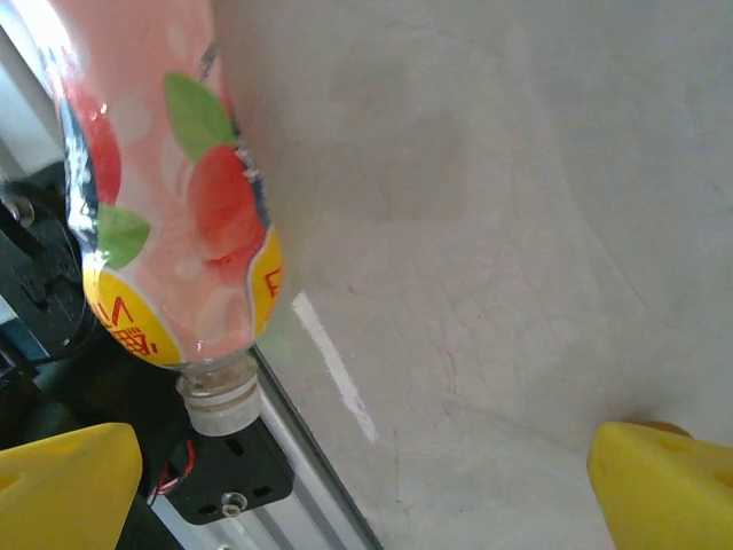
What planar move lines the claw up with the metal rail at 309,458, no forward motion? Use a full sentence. To aim the arm at the metal rail at 309,458, jog it 2.8 centimetres to the left and 12.4 centimetres down.
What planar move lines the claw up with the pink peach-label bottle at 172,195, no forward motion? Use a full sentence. To aim the arm at the pink peach-label bottle at 172,195, jog it 5.5 centimetres to the left and 3.6 centimetres up.
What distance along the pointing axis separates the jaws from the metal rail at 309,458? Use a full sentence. Measured along the approach axis, the fingertips are short of the metal rail at 309,458 by 10.8 centimetres.
